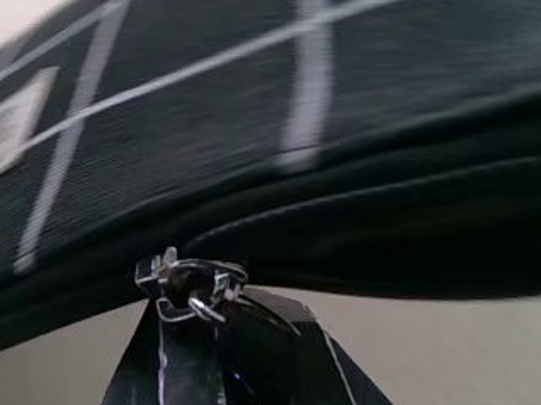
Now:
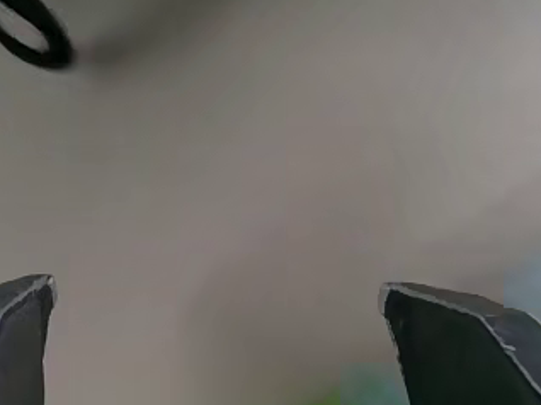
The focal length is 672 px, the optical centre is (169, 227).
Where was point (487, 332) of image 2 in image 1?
on the gripper
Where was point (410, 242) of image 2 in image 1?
out of view
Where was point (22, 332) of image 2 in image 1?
on the gripper
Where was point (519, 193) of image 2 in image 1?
out of view
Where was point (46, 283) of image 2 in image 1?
on the gripper
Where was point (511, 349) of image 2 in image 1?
on the gripper
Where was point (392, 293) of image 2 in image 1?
on the gripper
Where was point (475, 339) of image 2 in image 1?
on the gripper
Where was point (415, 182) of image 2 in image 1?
out of view
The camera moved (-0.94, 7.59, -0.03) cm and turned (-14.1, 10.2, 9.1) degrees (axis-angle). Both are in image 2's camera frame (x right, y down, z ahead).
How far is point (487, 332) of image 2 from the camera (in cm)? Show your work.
Match in image 1: it moves with the camera, so can't triangulate
Depth by eye ≈ 7.4 cm
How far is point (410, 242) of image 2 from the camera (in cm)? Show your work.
Match in image 1: out of view, so can't triangulate
Depth by eye ≈ 11.9 cm
